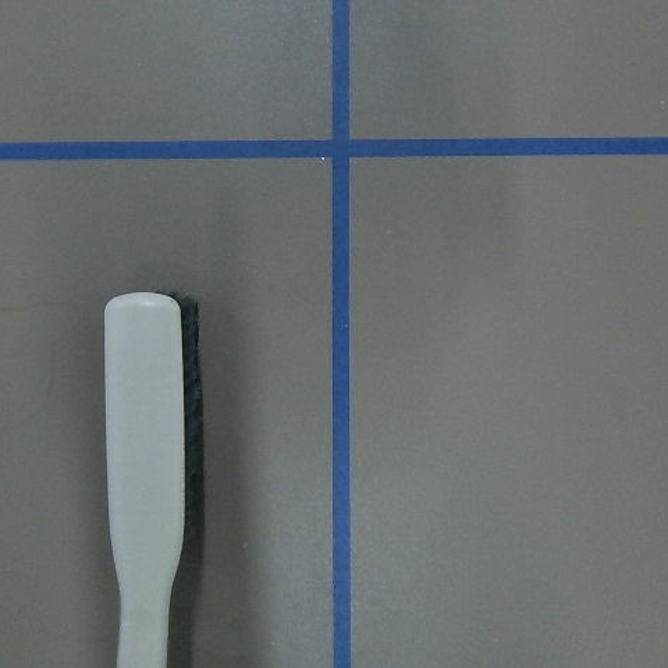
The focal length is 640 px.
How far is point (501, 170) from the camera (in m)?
0.377
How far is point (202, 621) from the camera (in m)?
0.379
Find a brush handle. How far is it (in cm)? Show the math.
Position in the image: (144, 326)
Edge pixels: (109, 480), (183, 479)
Apparent size = sqrt((183 - 109)^2 + (480 - 479)^2) = 74 px
Real size ≈ 4.0 cm
Distance from the camera = focal length * real size / apparent size = 640 * 4.0 / 74 = 34.6 cm
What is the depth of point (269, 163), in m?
0.377
